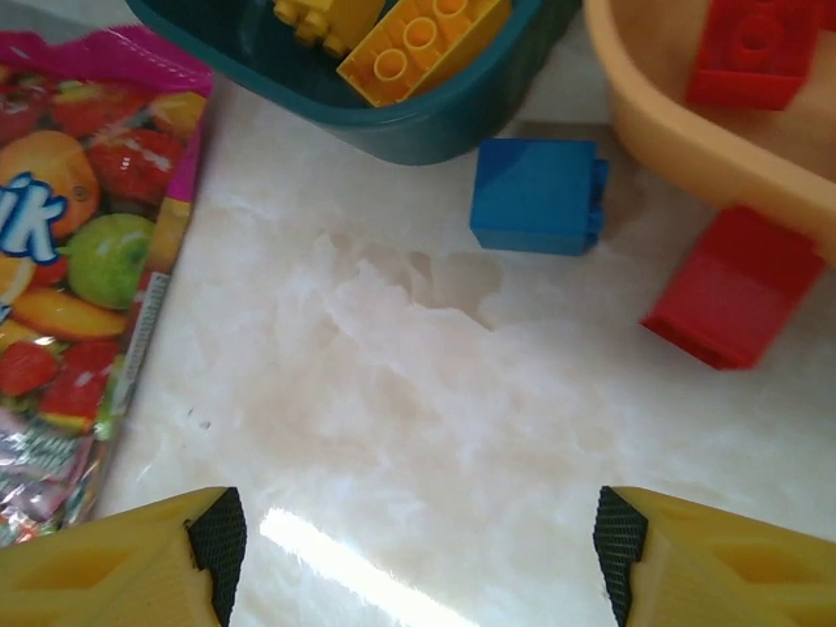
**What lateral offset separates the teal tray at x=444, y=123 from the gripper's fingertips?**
right 0.008 m

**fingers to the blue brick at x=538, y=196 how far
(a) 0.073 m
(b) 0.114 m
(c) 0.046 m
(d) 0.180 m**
(b)

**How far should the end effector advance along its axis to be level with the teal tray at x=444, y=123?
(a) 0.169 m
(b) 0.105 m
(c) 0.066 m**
(b)

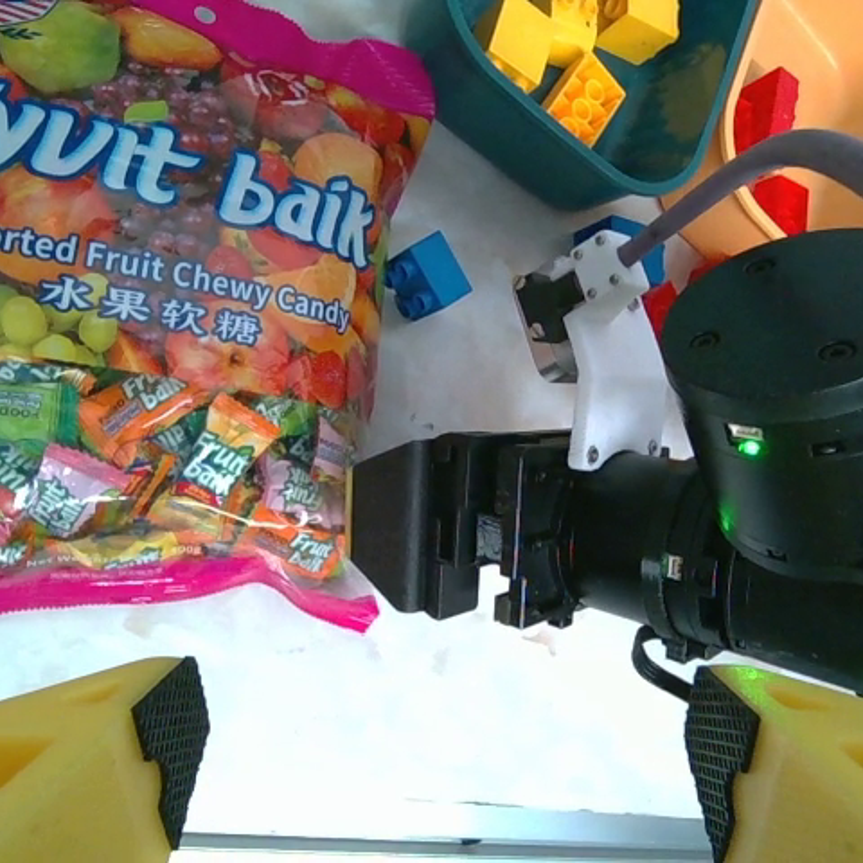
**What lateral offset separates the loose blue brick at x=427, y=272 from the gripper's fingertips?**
left 0.009 m

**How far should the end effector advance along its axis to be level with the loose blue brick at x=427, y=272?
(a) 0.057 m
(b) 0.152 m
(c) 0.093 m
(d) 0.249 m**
(d)

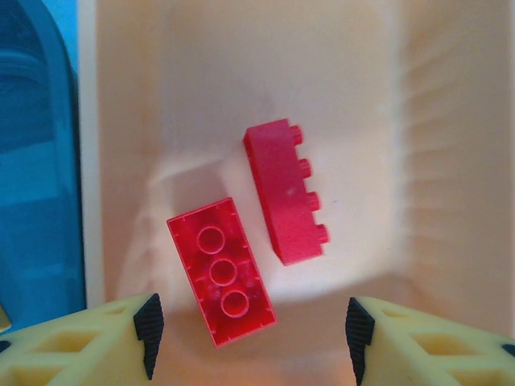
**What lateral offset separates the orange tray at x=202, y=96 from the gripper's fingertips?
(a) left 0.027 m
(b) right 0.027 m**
(a)

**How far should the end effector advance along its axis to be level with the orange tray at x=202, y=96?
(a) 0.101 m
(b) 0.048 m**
(a)

